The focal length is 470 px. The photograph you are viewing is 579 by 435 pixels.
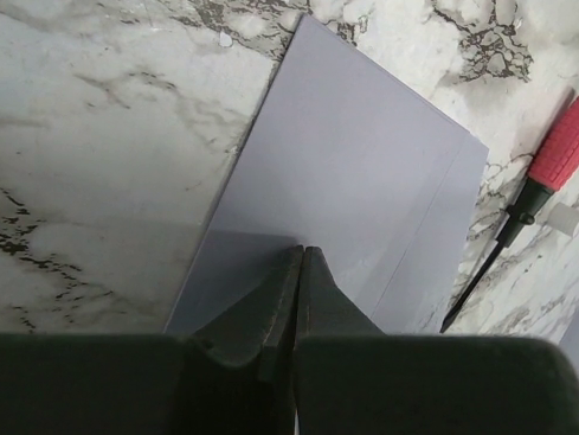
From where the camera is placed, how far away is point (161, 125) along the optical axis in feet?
0.335

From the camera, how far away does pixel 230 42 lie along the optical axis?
4.05 inches

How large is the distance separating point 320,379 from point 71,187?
0.081m

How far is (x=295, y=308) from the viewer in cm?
10.0

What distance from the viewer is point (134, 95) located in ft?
0.313

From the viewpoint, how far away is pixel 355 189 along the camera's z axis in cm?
15.8

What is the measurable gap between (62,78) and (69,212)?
2.8 cm

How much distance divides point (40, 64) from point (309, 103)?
66 mm

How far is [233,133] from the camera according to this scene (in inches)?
4.54

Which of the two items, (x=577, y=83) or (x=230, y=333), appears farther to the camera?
(x=577, y=83)

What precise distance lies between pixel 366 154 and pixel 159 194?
72mm

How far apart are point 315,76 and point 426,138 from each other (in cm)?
6.7

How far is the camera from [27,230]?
0.095 metres

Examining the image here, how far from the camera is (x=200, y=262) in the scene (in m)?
0.129

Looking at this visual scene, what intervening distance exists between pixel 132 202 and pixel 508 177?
8.23 inches

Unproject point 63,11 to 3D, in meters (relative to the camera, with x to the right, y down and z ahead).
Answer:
(-0.039, -0.035, 0.080)

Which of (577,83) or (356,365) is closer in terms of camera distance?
(356,365)

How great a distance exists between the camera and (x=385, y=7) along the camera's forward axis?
0.128m

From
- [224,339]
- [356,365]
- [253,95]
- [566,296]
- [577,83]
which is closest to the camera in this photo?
[356,365]

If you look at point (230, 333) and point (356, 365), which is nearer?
point (356, 365)

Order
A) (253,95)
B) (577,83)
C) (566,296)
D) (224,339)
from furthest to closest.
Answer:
(566,296) → (577,83) → (253,95) → (224,339)

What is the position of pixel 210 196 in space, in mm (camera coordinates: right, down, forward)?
(-20, -5, 120)

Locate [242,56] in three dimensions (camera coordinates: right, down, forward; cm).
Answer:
(-1.1, -3.7, 10.6)
